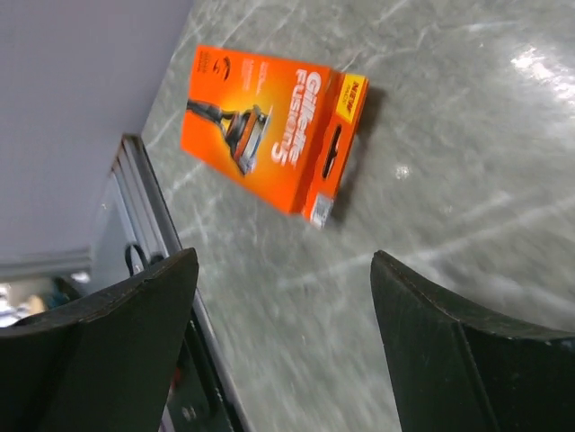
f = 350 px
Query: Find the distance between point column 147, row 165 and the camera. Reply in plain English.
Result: The image puts point column 147, row 165 at a depth of 48.3 cm.
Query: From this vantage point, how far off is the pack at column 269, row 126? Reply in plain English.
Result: The pack at column 269, row 126 sits 26.0 cm from the camera.
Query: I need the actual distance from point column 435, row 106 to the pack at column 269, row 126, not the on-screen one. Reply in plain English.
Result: Measured in 3D, the distance from point column 435, row 106 to the pack at column 269, row 126 is 11.6 cm.
